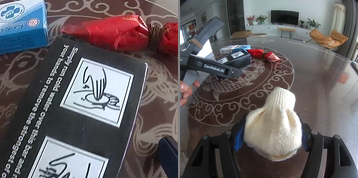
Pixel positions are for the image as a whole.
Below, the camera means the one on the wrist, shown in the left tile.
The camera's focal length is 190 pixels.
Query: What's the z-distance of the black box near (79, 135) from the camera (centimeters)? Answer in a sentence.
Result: The black box near (79, 135) appears at a camera distance of 8.8 centimeters.
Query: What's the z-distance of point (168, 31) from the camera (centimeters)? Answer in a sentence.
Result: Point (168, 31) appears at a camera distance of 14.2 centimeters.
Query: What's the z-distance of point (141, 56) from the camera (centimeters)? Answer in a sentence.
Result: Point (141, 56) appears at a camera distance of 15.0 centimeters.
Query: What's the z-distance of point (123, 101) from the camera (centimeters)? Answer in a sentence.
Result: Point (123, 101) appears at a camera distance of 9.7 centimeters.
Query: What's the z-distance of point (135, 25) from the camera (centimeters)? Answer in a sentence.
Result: Point (135, 25) appears at a camera distance of 13.8 centimeters.
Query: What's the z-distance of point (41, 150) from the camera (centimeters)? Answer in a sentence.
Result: Point (41, 150) appears at a camera distance of 8.3 centimeters.
